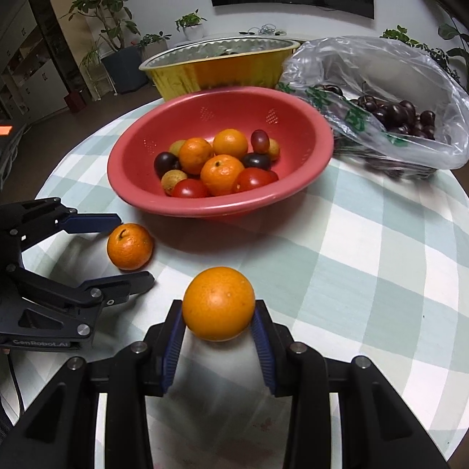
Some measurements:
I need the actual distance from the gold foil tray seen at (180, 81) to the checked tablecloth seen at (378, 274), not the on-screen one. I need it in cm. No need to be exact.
About 30 centimeters, straight-line.
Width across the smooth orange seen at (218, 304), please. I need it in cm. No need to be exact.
4 centimeters or so.
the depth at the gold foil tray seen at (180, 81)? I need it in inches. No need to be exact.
Around 9 inches.
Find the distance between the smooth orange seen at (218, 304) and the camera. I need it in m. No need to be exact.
I'd say 0.10 meters.
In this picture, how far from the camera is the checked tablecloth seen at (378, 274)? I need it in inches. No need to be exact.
Its depth is about 5 inches.
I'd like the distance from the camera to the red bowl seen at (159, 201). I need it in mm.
128 millimeters from the camera.
